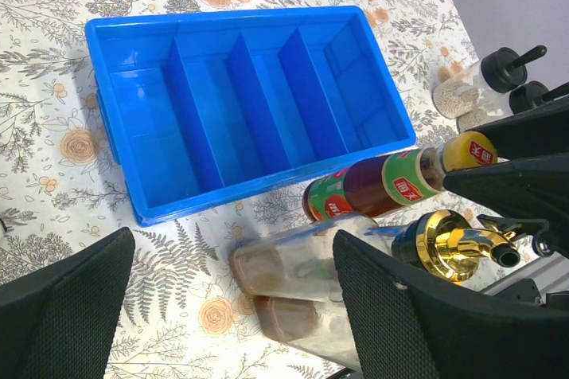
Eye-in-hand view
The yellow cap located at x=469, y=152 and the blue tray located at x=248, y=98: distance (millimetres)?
270

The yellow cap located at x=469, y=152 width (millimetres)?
30

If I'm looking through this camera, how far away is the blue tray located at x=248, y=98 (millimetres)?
425

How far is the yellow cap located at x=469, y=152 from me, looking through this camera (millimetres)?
206

